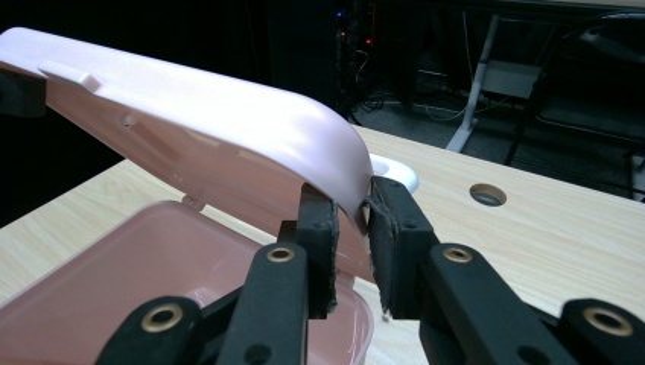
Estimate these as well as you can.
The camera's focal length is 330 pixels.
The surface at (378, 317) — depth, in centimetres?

about 33.3 centimetres

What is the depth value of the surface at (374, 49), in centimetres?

about 200.1 centimetres

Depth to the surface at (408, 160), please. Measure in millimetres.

about 539 millimetres

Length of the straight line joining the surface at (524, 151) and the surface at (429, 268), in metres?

about 1.870 metres

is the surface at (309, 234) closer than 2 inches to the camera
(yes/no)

no

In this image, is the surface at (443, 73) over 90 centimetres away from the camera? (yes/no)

yes

